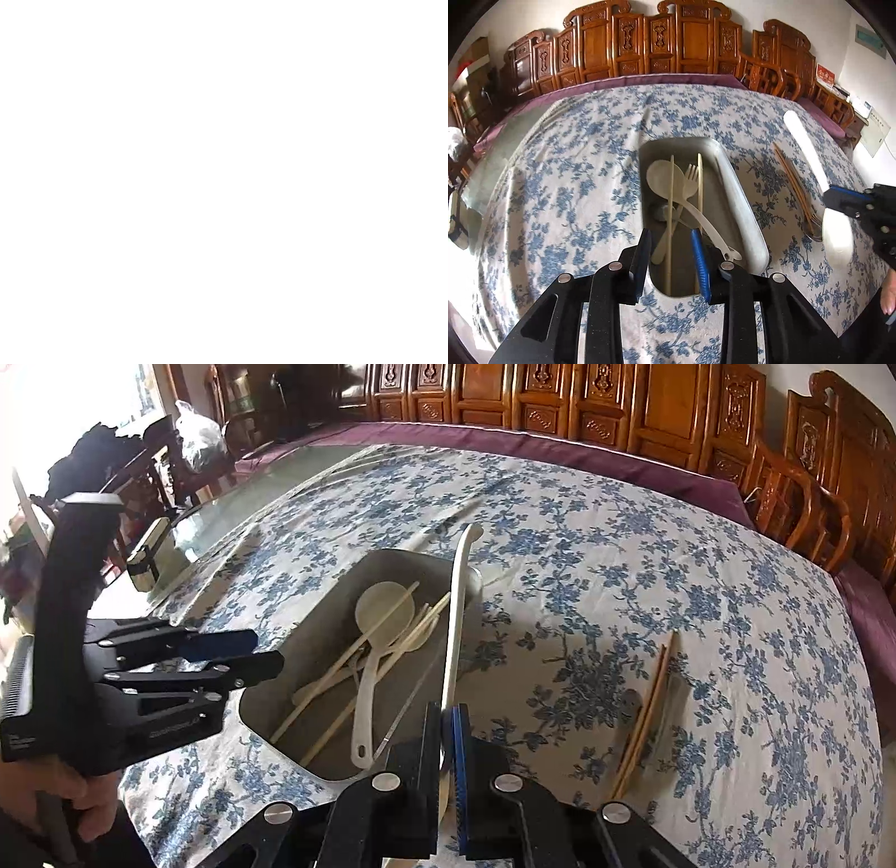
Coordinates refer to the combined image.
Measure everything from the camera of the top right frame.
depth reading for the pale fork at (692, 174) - 9.6 in
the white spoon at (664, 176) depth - 9.5 in
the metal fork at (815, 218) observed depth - 8.8 in
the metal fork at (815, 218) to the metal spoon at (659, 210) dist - 10.7 in
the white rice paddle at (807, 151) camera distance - 4.5 in
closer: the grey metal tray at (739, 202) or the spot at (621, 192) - the grey metal tray at (739, 202)
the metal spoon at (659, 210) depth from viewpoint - 9.1 in
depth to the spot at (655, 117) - 15.2 in
